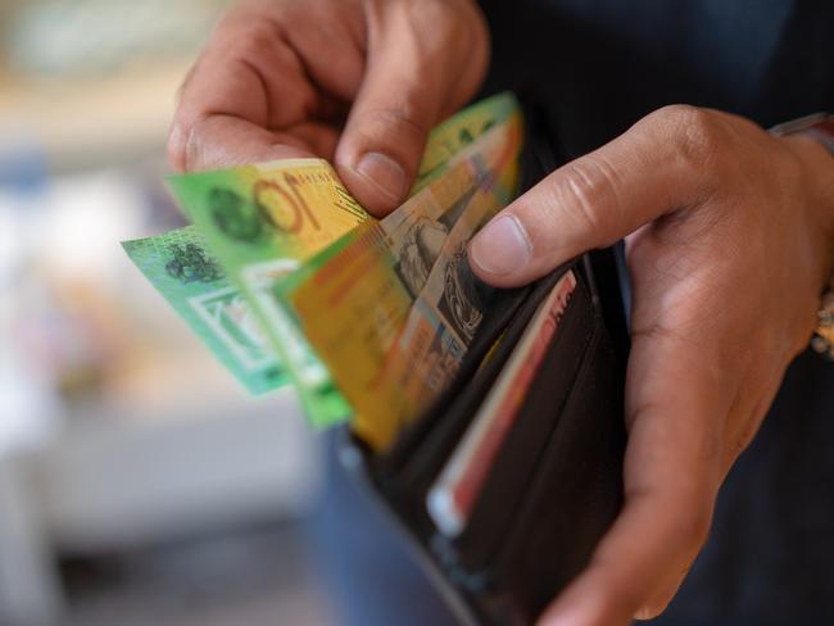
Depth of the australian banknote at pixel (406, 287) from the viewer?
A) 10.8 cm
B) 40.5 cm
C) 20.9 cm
B
